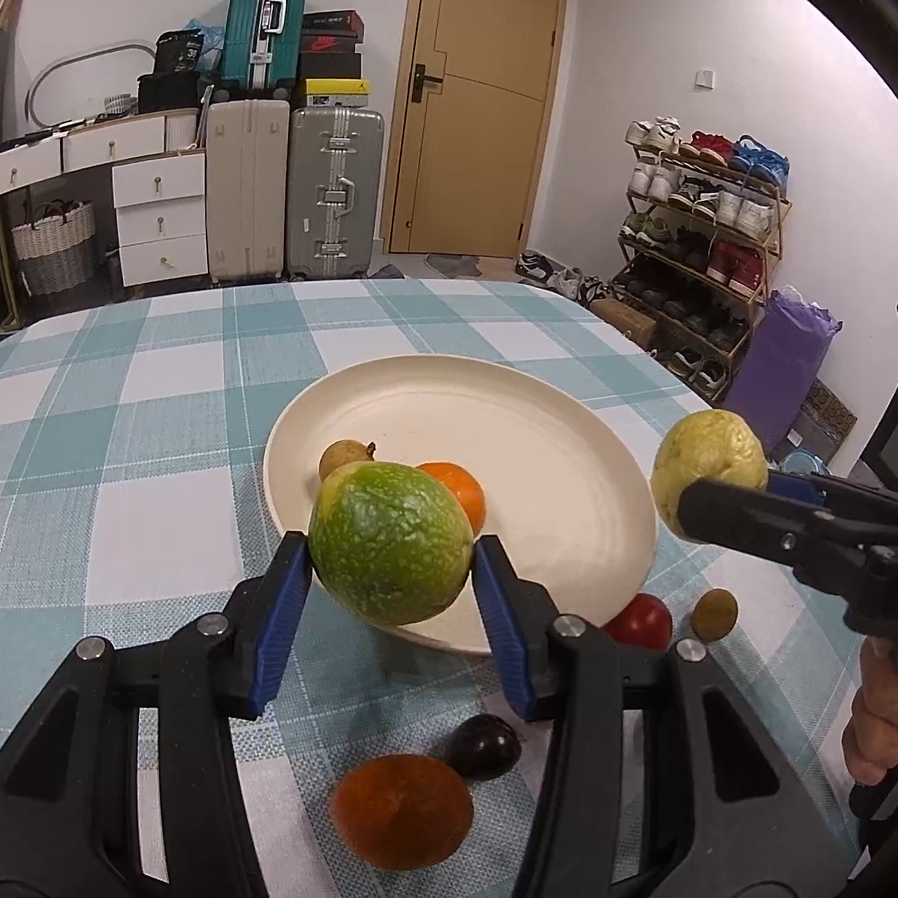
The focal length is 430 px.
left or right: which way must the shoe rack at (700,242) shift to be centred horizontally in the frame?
Left.

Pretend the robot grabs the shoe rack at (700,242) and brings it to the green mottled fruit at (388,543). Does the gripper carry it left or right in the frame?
Left.

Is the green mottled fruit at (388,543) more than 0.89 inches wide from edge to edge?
Yep.

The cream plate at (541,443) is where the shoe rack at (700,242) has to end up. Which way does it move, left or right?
Left.

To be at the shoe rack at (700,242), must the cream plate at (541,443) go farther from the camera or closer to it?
Farther.

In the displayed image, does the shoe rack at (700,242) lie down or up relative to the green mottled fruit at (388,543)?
Up.

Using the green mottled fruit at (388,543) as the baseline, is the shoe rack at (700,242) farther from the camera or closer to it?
Farther.

